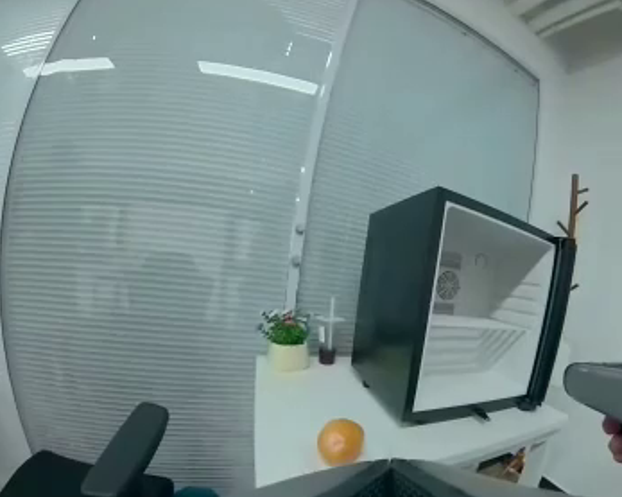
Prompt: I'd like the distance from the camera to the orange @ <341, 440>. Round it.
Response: About 33cm.

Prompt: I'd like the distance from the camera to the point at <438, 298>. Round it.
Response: I'd say 68cm.

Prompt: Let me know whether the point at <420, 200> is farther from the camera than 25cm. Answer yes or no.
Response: yes

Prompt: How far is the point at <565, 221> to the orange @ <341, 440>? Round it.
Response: About 139cm, straight-line.

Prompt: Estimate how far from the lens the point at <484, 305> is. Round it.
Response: It's roughly 71cm from the lens.

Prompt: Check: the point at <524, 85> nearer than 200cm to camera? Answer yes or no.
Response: yes

